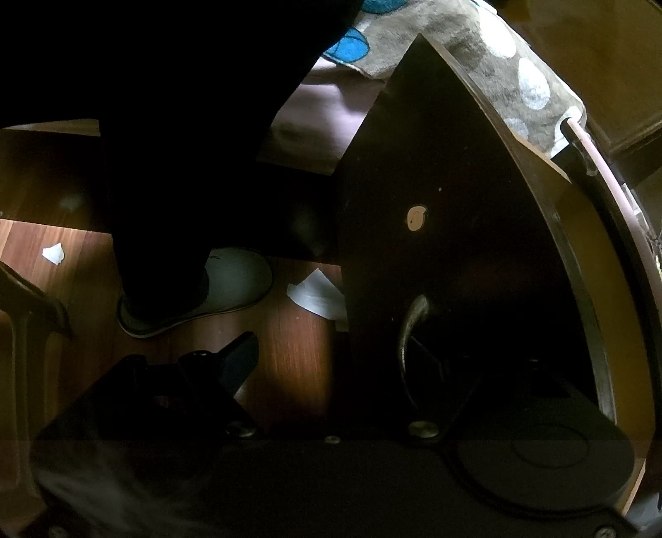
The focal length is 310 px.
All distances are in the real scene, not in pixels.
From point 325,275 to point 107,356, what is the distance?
1.375ft

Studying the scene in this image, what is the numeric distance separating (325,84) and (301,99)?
3.2 centimetres

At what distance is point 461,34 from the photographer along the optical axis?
0.818ft

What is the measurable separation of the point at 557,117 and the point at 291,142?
0.405m

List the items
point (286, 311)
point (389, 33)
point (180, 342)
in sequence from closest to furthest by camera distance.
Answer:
point (389, 33)
point (180, 342)
point (286, 311)

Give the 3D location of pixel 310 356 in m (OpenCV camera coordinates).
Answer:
(-0.040, 0.144, 0.501)

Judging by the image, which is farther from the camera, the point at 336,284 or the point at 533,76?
the point at 336,284

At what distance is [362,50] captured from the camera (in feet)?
0.858

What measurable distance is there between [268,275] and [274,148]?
0.235 m

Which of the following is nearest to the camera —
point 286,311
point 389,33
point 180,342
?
point 389,33

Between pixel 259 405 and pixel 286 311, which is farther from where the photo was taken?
pixel 286 311

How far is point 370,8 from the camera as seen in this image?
23.3 cm

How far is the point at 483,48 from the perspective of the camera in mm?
263

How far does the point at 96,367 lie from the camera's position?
329 millimetres

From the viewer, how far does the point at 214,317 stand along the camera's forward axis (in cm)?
45.5

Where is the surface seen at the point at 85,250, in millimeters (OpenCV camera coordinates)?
(-418, -32, 392)

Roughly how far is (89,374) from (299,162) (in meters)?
0.419

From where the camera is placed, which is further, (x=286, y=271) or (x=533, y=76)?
(x=286, y=271)

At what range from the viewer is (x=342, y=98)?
0.991 feet

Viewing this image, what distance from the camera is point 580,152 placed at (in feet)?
0.859

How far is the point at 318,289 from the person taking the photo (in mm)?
565

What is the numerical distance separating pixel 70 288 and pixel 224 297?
271 mm

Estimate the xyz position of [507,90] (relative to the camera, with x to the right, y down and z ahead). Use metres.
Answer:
(0.229, -0.236, 0.307)
